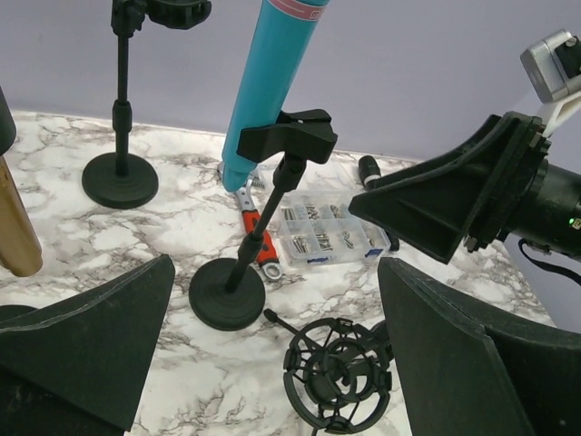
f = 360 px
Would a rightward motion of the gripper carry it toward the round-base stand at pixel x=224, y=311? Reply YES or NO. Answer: NO.
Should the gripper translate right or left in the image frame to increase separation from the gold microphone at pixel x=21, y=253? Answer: right
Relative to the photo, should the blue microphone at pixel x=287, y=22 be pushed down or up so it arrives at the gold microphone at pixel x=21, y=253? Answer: down
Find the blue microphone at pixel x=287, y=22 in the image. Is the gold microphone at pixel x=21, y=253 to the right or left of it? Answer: left
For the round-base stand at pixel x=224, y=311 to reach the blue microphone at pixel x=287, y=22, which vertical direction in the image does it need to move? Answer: up
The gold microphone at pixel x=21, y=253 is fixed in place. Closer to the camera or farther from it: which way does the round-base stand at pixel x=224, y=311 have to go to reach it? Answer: closer
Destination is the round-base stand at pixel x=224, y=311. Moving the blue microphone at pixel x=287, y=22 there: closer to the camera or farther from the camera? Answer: farther
